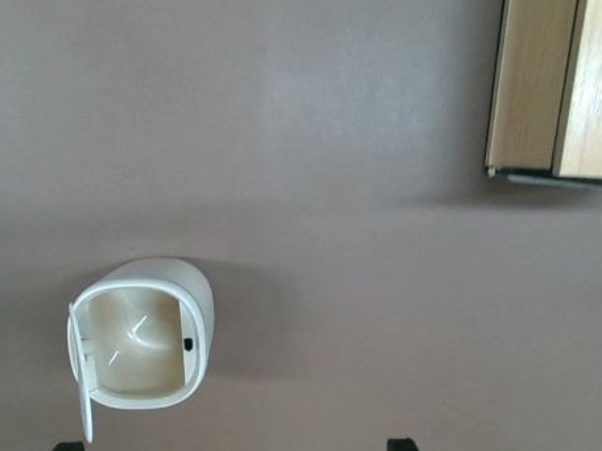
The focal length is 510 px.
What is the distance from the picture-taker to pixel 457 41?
0.575 meters

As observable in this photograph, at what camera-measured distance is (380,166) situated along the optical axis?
589mm

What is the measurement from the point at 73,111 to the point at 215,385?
14.28 inches

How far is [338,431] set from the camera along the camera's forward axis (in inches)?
25.07

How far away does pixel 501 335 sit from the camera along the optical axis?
0.629 meters

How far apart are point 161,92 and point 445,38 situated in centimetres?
31.5

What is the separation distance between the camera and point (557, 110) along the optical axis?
457 mm

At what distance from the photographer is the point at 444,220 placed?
0.604m

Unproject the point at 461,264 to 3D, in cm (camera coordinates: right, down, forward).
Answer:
(19.0, 4.7, 61.3)

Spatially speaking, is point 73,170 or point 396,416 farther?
point 396,416

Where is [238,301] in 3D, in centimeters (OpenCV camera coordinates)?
(-7.5, 9.1, 60.3)

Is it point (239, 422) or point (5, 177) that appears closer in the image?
point (5, 177)

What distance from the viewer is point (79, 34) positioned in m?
0.547

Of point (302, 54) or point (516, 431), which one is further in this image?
point (516, 431)

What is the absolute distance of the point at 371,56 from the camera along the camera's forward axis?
1.873ft

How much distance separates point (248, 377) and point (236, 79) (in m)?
0.353

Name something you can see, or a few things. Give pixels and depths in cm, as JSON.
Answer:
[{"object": "trash can", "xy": [143, 331], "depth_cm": 56.7}, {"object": "lid", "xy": [81, 385], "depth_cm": 46.4}]

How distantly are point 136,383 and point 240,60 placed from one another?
0.362 meters
